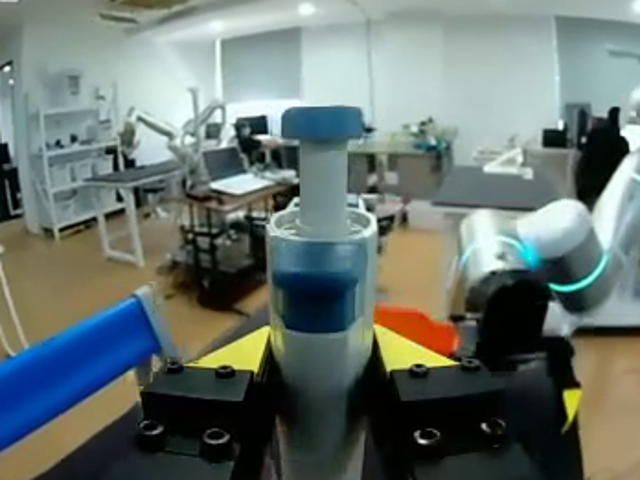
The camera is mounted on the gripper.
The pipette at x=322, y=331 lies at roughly 0.3ft from the camera.
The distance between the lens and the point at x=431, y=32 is 14.8ft.
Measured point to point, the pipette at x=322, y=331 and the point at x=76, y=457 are 2.0ft apart.
